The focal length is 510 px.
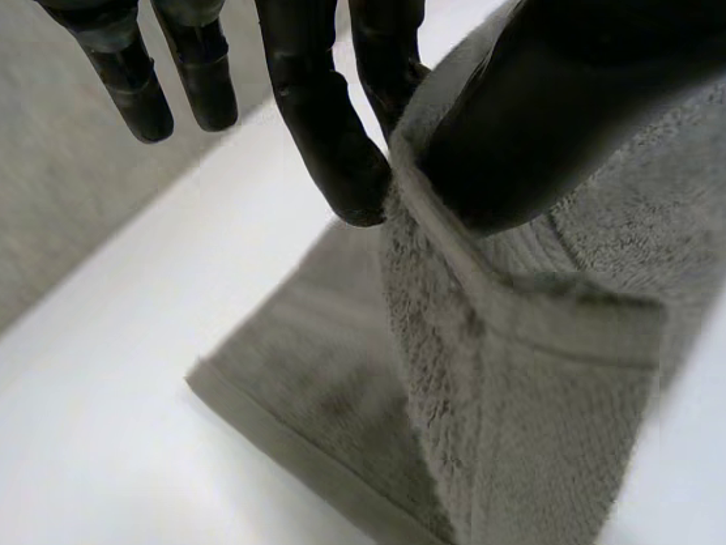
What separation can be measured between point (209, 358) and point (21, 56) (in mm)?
436

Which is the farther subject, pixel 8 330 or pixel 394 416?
pixel 8 330

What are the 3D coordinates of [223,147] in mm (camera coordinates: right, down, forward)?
(-184, -166, 680)

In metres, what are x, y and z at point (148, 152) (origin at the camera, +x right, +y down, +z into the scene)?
(-0.273, -0.153, 0.653)

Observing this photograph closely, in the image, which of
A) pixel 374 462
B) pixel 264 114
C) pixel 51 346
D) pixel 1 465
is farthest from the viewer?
pixel 264 114

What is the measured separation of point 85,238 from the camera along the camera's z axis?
0.632 m

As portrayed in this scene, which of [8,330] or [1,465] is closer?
[1,465]

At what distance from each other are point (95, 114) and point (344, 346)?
49.0 centimetres

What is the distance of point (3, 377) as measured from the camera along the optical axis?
1.678ft

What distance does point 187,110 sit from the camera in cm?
67.0

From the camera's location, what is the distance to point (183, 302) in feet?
1.410

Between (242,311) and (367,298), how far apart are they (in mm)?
108

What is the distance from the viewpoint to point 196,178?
0.646 metres

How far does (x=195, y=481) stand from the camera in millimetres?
282

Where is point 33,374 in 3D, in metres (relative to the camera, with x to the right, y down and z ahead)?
(-0.310, 0.096, 0.480)

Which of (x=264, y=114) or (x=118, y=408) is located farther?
(x=264, y=114)

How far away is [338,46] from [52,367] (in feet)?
1.849

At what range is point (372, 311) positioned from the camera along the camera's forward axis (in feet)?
1.012

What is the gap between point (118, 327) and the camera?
1.502ft

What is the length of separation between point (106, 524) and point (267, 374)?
0.121 meters

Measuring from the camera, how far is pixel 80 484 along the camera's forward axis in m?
0.325

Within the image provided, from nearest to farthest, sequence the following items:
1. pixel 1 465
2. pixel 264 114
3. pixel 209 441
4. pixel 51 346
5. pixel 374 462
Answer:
pixel 374 462
pixel 209 441
pixel 1 465
pixel 51 346
pixel 264 114

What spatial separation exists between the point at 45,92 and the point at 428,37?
0.438 metres
